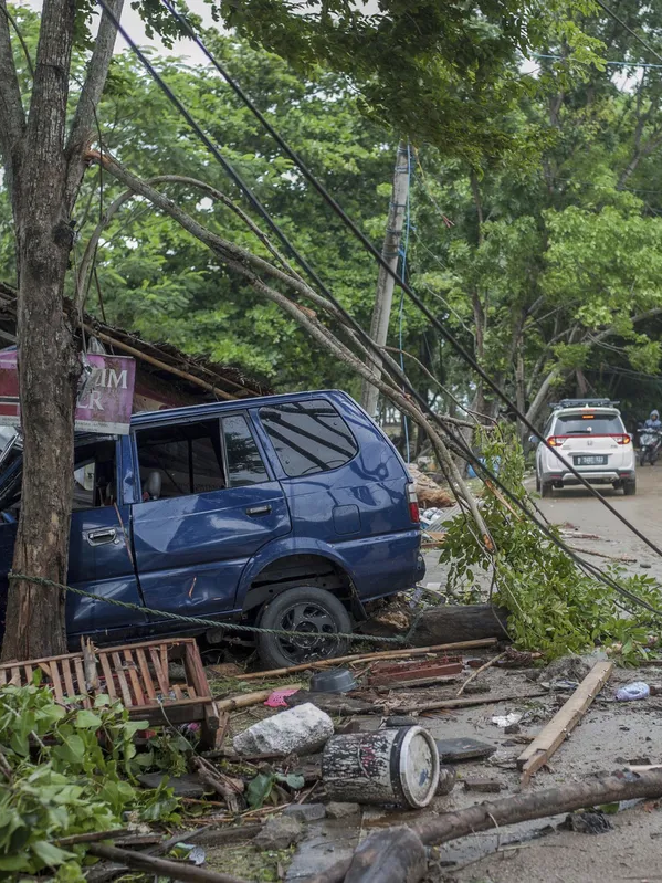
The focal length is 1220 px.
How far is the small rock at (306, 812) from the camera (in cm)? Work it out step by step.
Edges: (282, 812), (326, 810)
True size ≈ 19.8 cm
Apparent size = √((326 − 282)² + (812 − 810)²) = 44 px
Depth = focal length × true size / apparent size = 1220 × 19.8 / 44 = 549.0 cm
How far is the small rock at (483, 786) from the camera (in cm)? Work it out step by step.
Edges: (463, 784), (503, 786)
True size ≈ 19.0 cm
Apparent size = √((503 − 463)² + (786 − 784)²) = 40 px
Depth = focal length × true size / apparent size = 1220 × 19.0 / 40 = 579.5 cm
